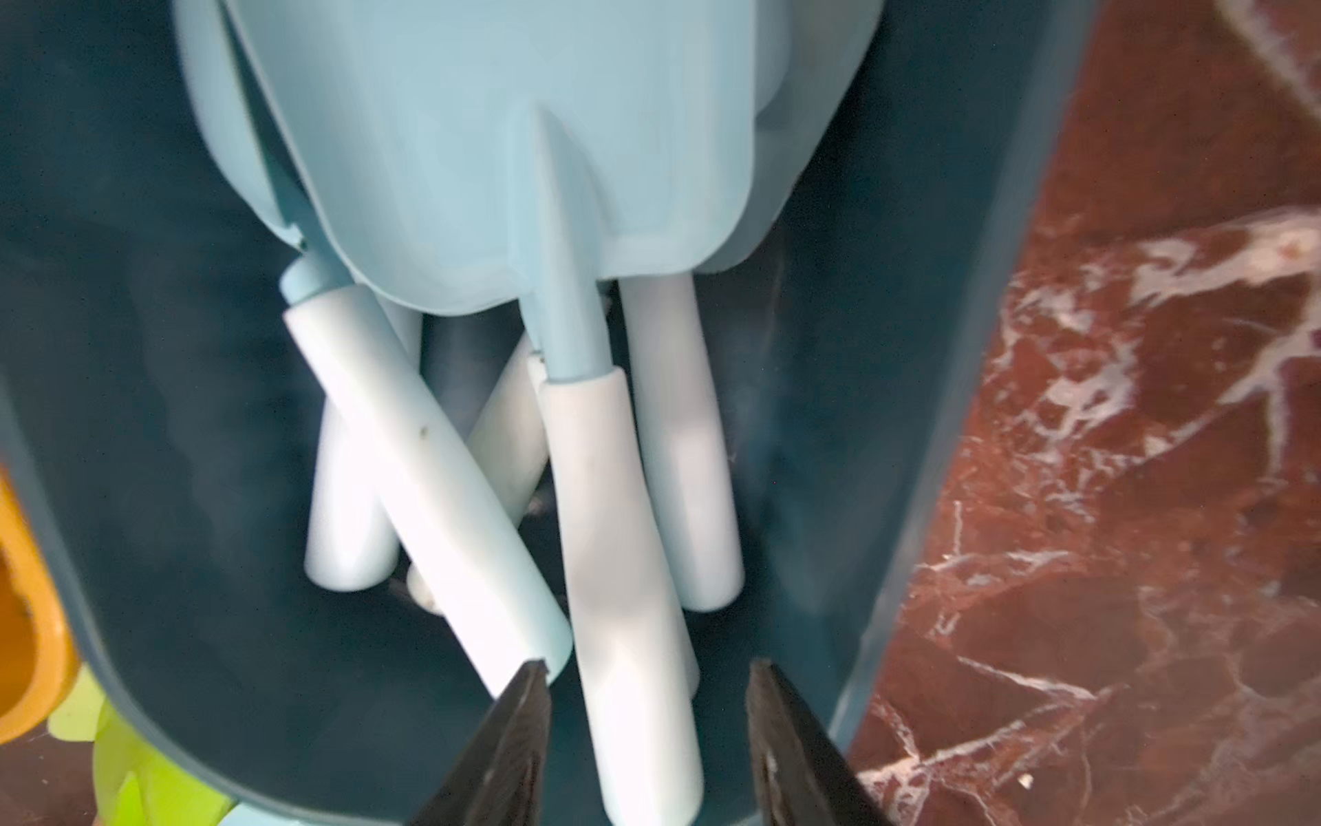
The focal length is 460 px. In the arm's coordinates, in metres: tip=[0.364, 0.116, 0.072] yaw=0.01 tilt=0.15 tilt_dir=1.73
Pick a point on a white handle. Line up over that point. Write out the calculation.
White handle: at (614, 536)
Going straight down, the gripper lands at: (651, 656)
Error right in the picture: about -0.009 m
Error up in the picture: about 0.025 m
Picture right, in the arm's axes = (cos(yaw), sin(yaw)) = (cos(0.01), sin(0.01)) = (1.000, 0.010)
Picture up, in the arm's axes = (-sin(yaw), cos(yaw)) = (-0.010, 1.000)
Move = error right * picture right + error up * picture up = -0.009 * (1.000, 0.010) + 0.025 * (-0.010, 1.000) = (-0.009, 0.025) m
Target = tip + move = (0.364, 0.116) + (-0.009, 0.025) = (0.355, 0.141) m
Distance to move = sqrt((-0.009)^2 + 0.025^2) = 0.027 m
Already lined up (within 0.02 m)? 0.027 >= 0.02, so no
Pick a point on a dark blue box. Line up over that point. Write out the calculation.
Dark blue box: at (929, 357)
Going straight down, the gripper lands at: (651, 656)
Error right in the picture: about 0.045 m
Error up in the picture: about 0.064 m
Picture right, in the arm's axes = (cos(yaw), sin(yaw)) = (cos(0.01), sin(0.01)) = (1.000, 0.010)
Picture up, in the arm's axes = (-sin(yaw), cos(yaw)) = (-0.010, 1.000)
Move = error right * picture right + error up * picture up = 0.045 * (1.000, 0.010) + 0.064 * (-0.010, 1.000) = (0.044, 0.064) m
Target = tip + move = (0.364, 0.116) + (0.044, 0.064) = (0.408, 0.180) m
Distance to move = sqrt(0.044^2 + 0.064^2) = 0.078 m
Already lined up (within 0.02 m)? 0.078 >= 0.02, so no
